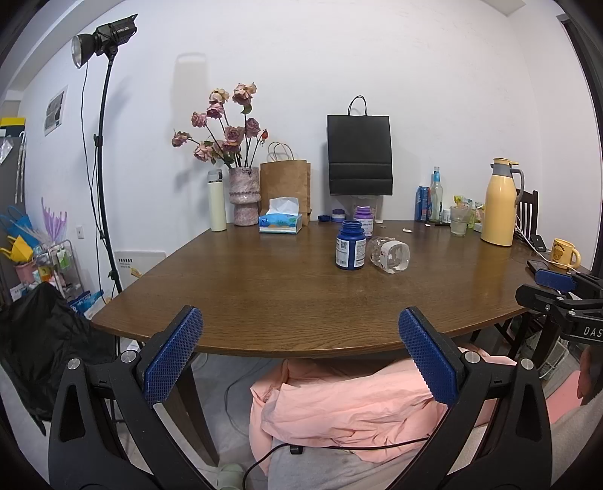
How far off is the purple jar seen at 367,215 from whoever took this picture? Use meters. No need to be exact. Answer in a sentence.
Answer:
The distance between the lens and the purple jar seen at 367,215 is 0.70 meters.
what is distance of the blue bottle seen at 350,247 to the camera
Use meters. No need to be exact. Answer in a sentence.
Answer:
The estimated depth of the blue bottle seen at 350,247 from the camera is 0.47 meters.
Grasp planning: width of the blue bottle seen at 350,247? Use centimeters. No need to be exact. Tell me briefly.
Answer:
The blue bottle seen at 350,247 measures 6 centimeters across.
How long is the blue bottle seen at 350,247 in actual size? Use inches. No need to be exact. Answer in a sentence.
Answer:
The estimate for the length of the blue bottle seen at 350,247 is 4 inches.
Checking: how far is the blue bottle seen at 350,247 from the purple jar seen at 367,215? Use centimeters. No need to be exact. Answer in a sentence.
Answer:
Measured point to point, the blue bottle seen at 350,247 and the purple jar seen at 367,215 are 27 centimeters apart.
